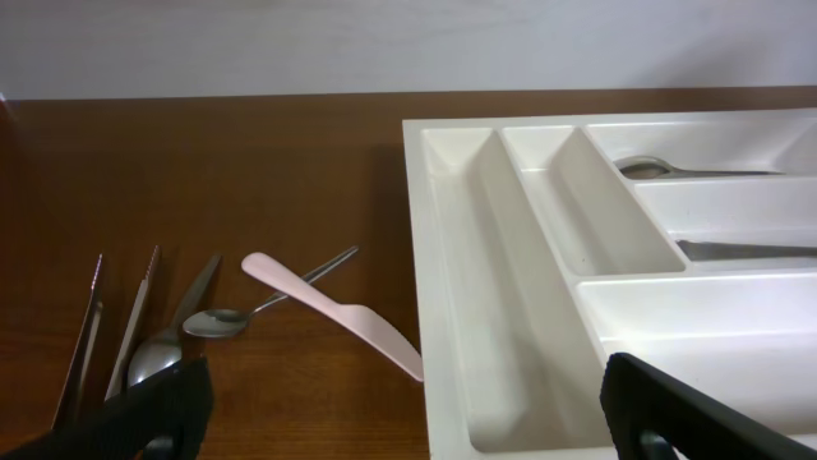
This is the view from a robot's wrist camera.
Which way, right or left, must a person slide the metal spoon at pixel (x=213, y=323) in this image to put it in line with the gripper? Right.
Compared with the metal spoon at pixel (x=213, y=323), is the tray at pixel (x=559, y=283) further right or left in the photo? Right.
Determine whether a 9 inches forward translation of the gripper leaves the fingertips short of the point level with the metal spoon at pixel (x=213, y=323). No.
